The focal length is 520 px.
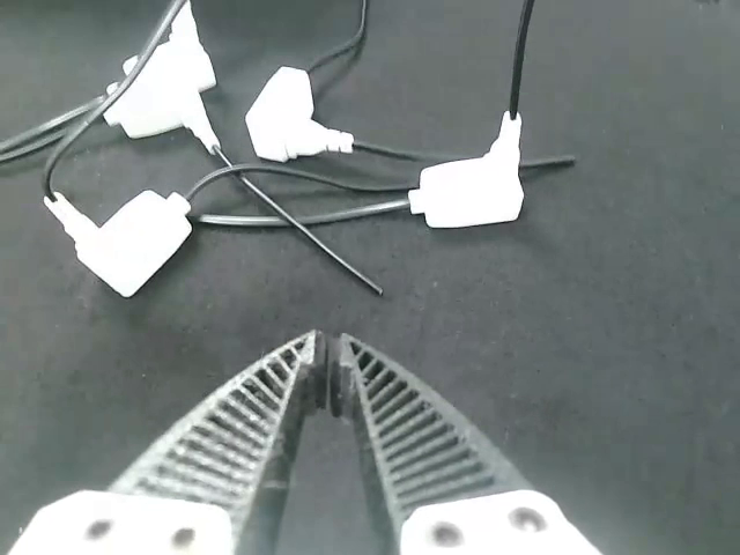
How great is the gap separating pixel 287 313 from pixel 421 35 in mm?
218

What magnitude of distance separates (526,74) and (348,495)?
0.264 m

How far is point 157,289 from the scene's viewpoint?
10.43 inches

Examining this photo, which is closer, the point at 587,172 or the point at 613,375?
the point at 613,375

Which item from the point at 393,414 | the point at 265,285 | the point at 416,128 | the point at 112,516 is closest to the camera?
the point at 112,516

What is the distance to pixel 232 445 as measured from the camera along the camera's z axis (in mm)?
92

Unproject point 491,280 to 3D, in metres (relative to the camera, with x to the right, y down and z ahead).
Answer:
(0.062, 0.005, 0.255)

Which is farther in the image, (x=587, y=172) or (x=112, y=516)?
(x=587, y=172)

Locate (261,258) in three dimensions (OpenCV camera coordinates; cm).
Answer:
(-5.2, -0.6, 27.0)

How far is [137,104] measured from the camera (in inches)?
11.90

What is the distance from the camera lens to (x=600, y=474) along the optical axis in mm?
207

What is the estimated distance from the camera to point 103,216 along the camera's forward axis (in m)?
0.292

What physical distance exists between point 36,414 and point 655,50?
1.302ft

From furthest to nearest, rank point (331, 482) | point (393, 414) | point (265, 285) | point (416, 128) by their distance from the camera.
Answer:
point (416, 128) → point (265, 285) → point (331, 482) → point (393, 414)

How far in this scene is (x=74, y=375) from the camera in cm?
24.5

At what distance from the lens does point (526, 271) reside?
256mm

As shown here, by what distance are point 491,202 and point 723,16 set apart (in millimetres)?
228

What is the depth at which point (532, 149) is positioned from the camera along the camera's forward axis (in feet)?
0.968

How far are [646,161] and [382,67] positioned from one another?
0.549 feet

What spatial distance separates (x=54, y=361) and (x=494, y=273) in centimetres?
21.4

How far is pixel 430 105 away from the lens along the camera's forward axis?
319mm

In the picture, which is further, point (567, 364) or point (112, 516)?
point (567, 364)

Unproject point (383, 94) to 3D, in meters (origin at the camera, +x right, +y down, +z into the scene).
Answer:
(0.012, -0.110, 0.327)
